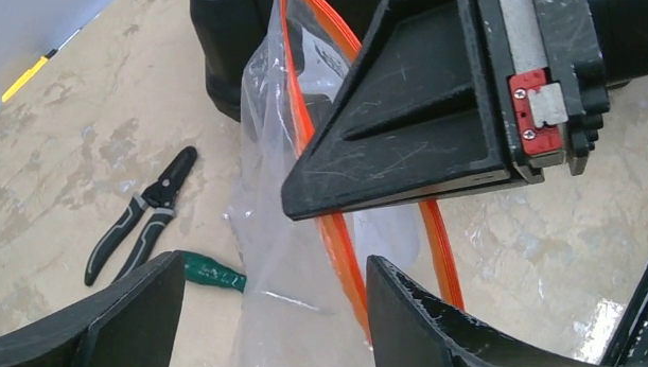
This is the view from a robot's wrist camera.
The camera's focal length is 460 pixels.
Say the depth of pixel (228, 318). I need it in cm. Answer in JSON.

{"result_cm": 41.6}

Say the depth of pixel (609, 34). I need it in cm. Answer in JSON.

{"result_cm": 11.9}

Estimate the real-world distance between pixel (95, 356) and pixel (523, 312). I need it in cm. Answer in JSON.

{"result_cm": 38.6}

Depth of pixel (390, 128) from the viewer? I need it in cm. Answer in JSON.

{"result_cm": 14.6}

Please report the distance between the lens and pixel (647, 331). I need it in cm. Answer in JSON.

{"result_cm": 37.5}

